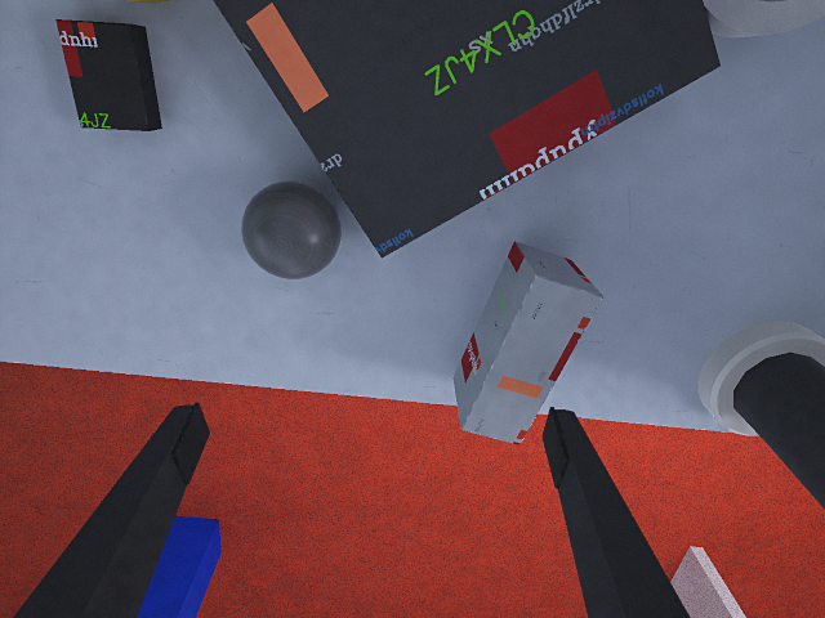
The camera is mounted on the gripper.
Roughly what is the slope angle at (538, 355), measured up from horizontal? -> 0 deg.
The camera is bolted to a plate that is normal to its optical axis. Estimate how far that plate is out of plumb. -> 64 deg.
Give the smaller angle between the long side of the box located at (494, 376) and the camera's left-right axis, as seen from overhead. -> 71 deg.
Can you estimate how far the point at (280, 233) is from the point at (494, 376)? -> 148mm.
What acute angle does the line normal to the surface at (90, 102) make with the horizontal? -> 90 deg.
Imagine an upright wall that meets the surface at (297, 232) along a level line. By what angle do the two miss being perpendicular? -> 24 deg.
